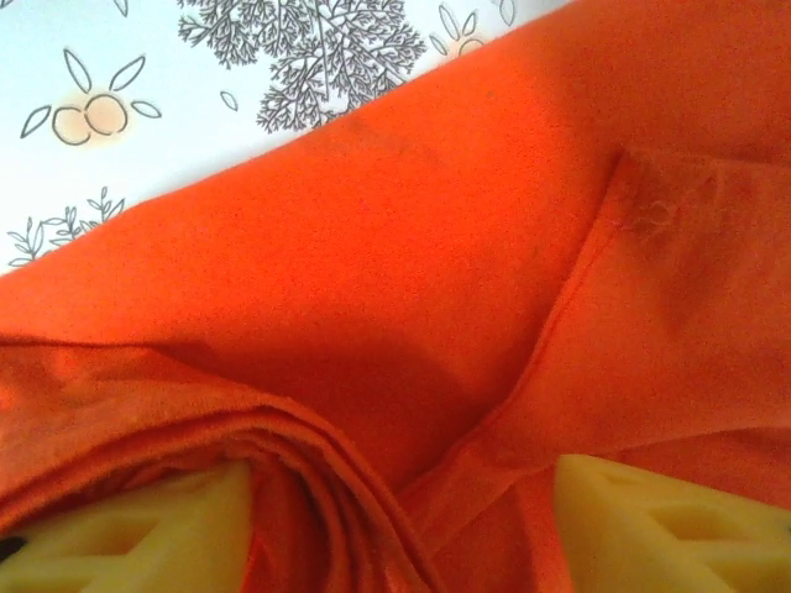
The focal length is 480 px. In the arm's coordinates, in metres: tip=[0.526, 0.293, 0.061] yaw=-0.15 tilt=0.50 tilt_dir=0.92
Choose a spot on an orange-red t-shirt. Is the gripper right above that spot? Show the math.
Orange-red t-shirt: at (408, 284)
Spot straight below the gripper: (375, 439)
Offset right in the picture ≈ 0.007 m
Offset up in the picture ≈ 0.038 m
Picture right, in the arm's axes = (cos(yaw), sin(yaw)) = (cos(-0.15), sin(-0.15)) = (0.989, -0.149)
Picture up, in the arm's axes = (-sin(yaw), cos(yaw)) = (0.149, 0.989)
Move = offset right × picture right + offset up × picture up = 0.007 × (0.989, -0.149) + 0.038 × (0.149, 0.989) = (0.013, 0.037) m
New position = tip + move = (0.526, 0.293) + (0.013, 0.037) = (0.539, 0.330) m
Length of the move = √(0.013² + 0.037²) = 0.039 m
Lined up (within 0.02 m)? 0.039 ≥ 0.02, so no
